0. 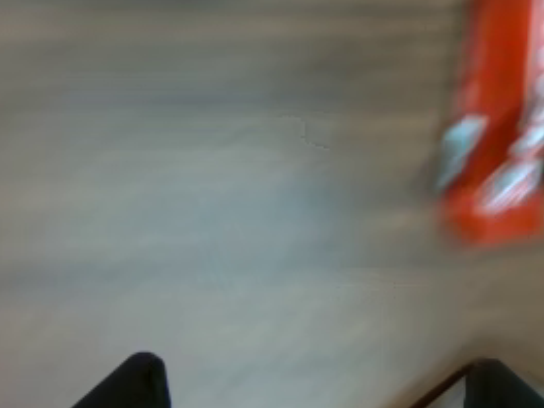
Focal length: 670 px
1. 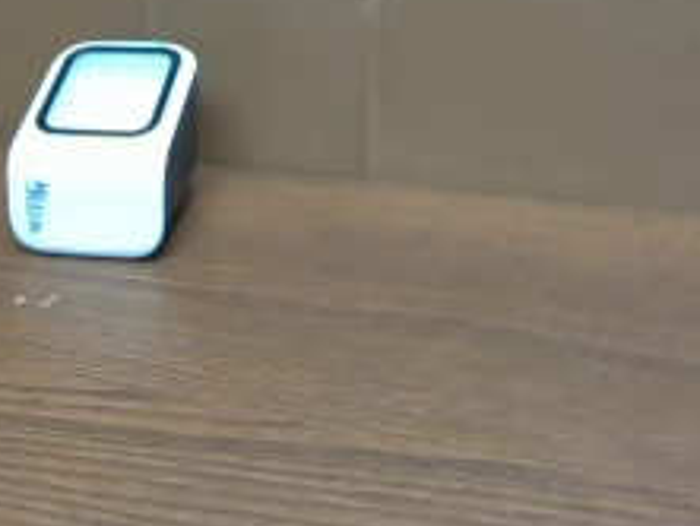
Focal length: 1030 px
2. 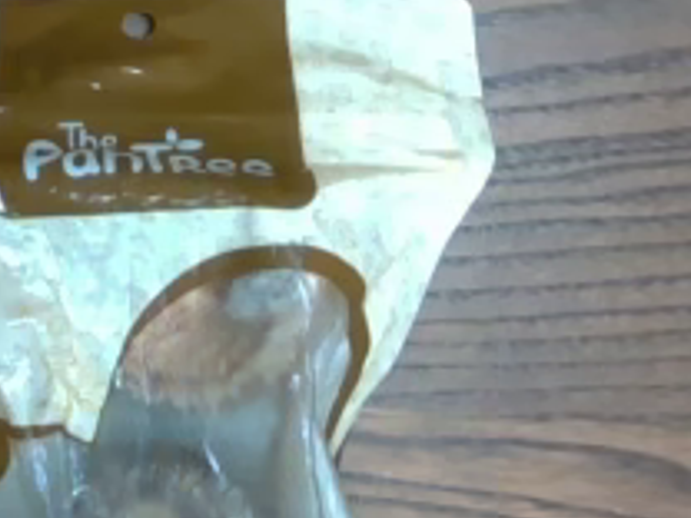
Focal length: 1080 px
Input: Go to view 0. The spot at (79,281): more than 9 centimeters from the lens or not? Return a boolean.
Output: True
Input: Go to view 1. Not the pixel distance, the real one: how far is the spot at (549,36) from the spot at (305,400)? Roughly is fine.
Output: 27 centimeters
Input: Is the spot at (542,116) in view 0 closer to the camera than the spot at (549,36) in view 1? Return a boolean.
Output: True
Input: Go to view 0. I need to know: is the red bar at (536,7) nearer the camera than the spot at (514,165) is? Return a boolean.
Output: True
